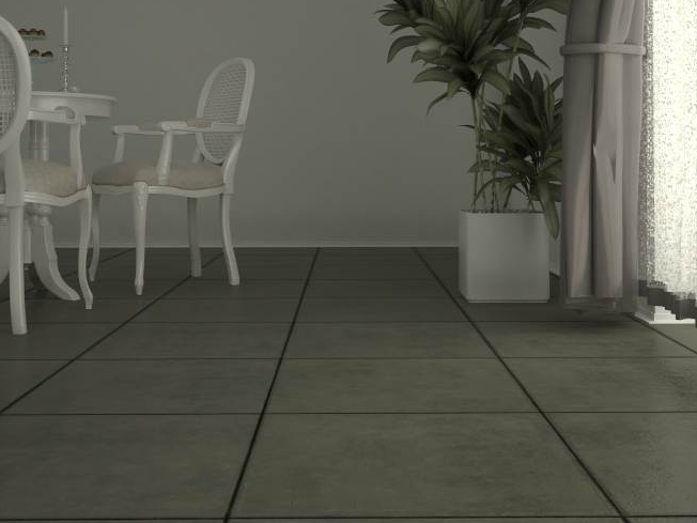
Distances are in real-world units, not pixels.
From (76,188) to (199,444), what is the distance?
5.82 feet

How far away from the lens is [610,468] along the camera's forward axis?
1.75 m

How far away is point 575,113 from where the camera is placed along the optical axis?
121 inches

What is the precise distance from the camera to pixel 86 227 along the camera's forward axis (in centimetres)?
357

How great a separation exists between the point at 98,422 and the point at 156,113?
14.4ft

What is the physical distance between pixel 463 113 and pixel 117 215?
2.39m

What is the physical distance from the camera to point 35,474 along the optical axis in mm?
1742

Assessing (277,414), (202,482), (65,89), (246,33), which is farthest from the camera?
(246,33)

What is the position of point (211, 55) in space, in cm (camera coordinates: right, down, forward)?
(-91, -136, 615)

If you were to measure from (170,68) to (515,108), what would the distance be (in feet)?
10.4

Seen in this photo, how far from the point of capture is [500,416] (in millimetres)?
2108

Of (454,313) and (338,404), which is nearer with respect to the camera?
(338,404)

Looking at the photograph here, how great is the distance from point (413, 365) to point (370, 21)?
13.0ft

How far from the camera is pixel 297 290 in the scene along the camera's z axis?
4152 mm

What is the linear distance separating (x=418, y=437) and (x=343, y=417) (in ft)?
0.71

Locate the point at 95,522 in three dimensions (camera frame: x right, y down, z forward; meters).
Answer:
(-0.39, 0.40, 1.52)

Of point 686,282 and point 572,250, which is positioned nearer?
point 686,282

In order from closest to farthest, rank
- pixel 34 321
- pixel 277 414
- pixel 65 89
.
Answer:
1. pixel 277 414
2. pixel 34 321
3. pixel 65 89

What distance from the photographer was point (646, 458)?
182cm

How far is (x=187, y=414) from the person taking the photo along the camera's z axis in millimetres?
2137

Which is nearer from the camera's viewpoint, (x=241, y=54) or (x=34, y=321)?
(x=34, y=321)

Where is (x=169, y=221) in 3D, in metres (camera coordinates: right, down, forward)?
(-1.18, -0.26, 6.27)

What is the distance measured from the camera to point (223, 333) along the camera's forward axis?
3.13m
